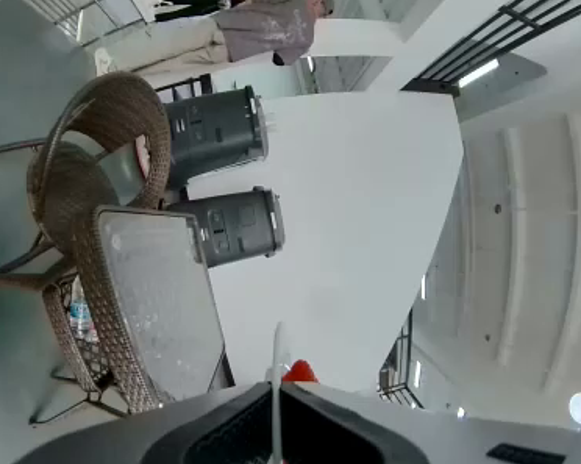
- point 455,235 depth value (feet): 18
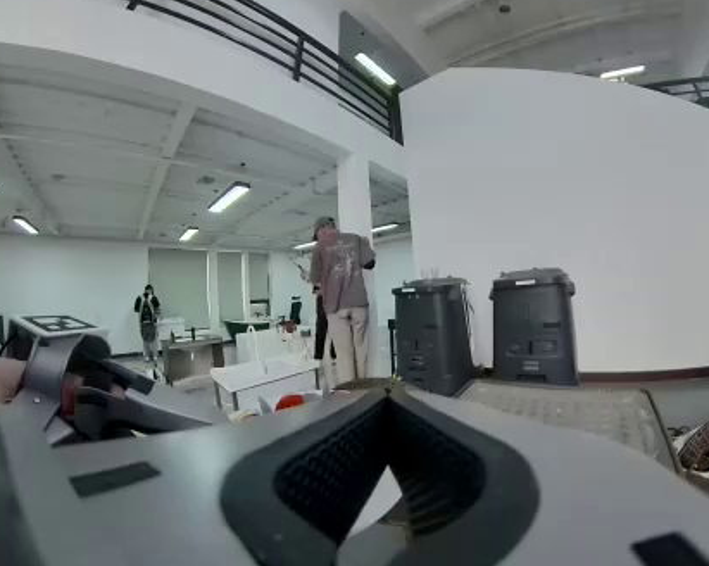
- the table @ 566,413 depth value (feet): 2
